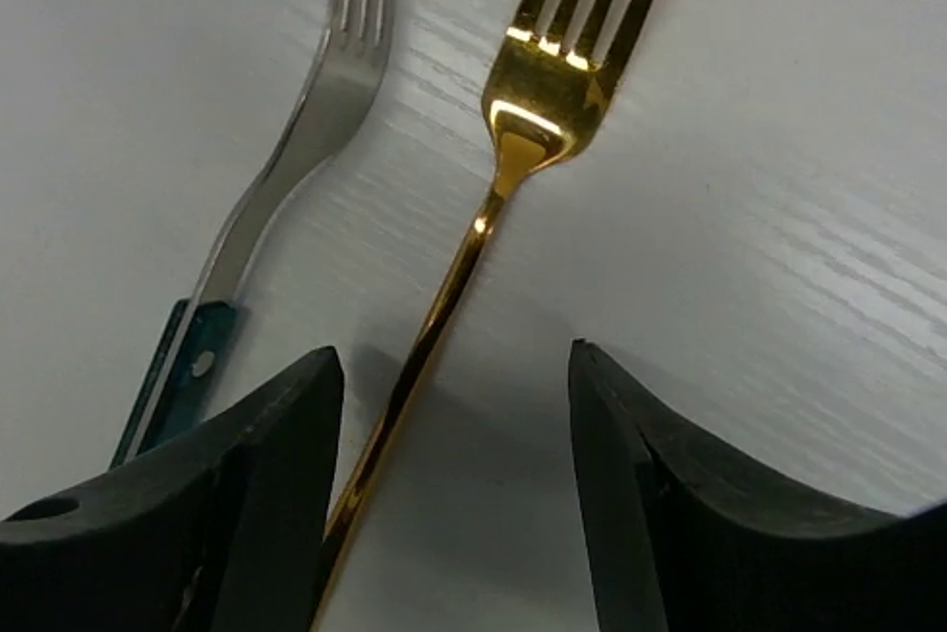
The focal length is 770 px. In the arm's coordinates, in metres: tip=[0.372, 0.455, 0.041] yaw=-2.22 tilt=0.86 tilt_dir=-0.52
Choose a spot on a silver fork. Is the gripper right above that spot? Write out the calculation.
Silver fork: pixel (306, 122)
Where the gripper would land: (457, 358)
Error right in the picture: about -0.026 m
Error up in the picture: about 0.046 m
Picture right, in the arm's axes = (cos(yaw), sin(yaw)) = (cos(-2.22), sin(-2.22)) = (-0.605, -0.797)
Picture up, in the arm's axes = (-sin(yaw), cos(yaw)) = (0.797, -0.605)
Move = error right * picture right + error up * picture up = -0.026 * (-0.605, -0.797) + 0.046 * (0.797, -0.605) = (0.052, -0.007) m
Target = tip + move = (0.372, 0.455) + (0.052, -0.007) = (0.424, 0.448) m
Distance to move = sqrt(0.052^2 + (-0.007)^2) = 0.052 m
Lined up (within 0.02 m)? 0.052 >= 0.02, so no
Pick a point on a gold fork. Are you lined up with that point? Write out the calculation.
Gold fork: pixel (542, 113)
Where the gripper would land: (457, 358)
Error right in the picture: about 0.018 m
Error up in the picture: about 0.048 m
Picture right, in the arm's axes = (cos(yaw), sin(yaw)) = (cos(-2.22), sin(-2.22)) = (-0.605, -0.797)
Picture up, in the arm's axes = (-sin(yaw), cos(yaw)) = (0.797, -0.605)
Move = error right * picture right + error up * picture up = 0.018 * (-0.605, -0.797) + 0.048 * (0.797, -0.605) = (0.027, -0.043) m
Target = tip + move = (0.372, 0.455) + (0.027, -0.043) = (0.399, 0.412) m
Distance to move = sqrt(0.027^2 + (-0.043)^2) = 0.051 m
Lined up (within 0.02 m)? 0.051 >= 0.02, so no
